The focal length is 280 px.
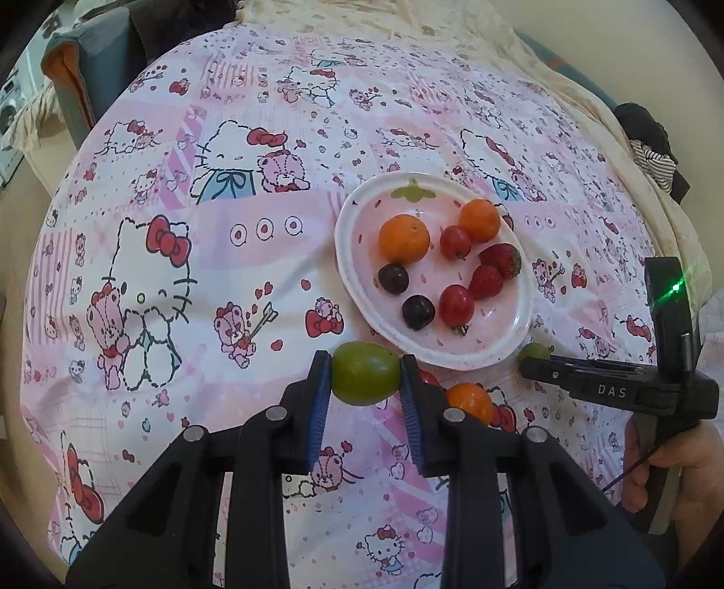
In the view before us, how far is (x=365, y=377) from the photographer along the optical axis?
0.370 feet

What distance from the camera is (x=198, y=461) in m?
0.053

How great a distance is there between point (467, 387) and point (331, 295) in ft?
0.395

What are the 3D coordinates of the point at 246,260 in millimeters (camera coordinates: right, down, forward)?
(-89, -23, 196)

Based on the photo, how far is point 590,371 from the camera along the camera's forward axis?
0.126 meters

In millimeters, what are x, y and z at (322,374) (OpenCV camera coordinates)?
(-15, 31, 100)

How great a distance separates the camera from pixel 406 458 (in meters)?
0.172

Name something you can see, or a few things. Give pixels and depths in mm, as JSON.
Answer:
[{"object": "green fruit", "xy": [364, 372], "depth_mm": 113}]

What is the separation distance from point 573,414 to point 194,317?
347mm

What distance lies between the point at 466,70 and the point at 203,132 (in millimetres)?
667

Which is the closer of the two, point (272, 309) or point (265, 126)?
point (272, 309)

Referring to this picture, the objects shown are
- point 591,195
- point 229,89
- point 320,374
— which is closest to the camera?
point 320,374

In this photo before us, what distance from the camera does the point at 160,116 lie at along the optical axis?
201 mm

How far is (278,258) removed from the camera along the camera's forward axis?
0.203 m

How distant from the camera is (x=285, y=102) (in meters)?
0.285

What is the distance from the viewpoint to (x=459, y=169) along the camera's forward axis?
29.2cm

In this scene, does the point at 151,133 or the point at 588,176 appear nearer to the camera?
the point at 151,133

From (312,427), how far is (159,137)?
0.982 ft
